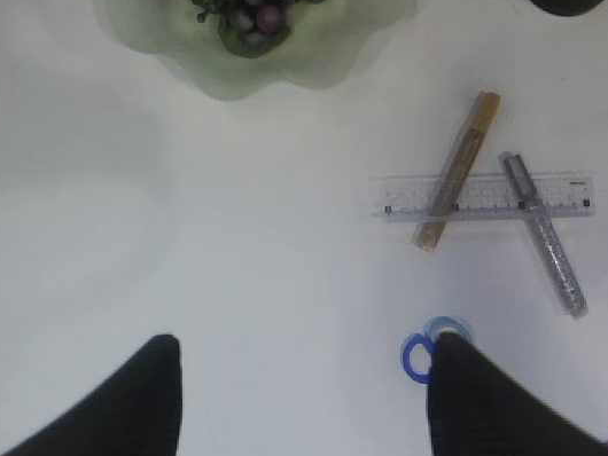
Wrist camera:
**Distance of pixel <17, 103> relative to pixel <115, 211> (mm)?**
I'd say 106 millimeters.

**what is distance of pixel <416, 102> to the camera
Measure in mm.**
The depth is 437 millimeters.

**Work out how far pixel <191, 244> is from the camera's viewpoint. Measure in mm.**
That's 413 millimeters.

